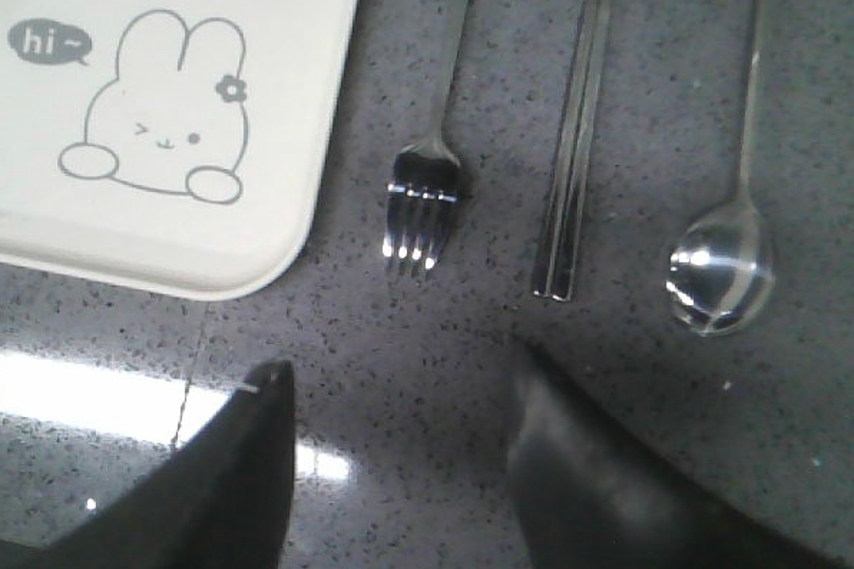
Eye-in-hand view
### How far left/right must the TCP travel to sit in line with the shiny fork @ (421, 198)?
Right by 0.7cm.

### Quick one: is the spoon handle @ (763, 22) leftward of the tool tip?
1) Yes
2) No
2

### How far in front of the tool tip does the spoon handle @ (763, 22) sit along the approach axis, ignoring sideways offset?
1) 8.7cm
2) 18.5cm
2

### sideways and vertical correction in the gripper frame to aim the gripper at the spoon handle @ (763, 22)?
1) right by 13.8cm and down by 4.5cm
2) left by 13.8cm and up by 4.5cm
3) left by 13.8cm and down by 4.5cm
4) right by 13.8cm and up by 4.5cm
4

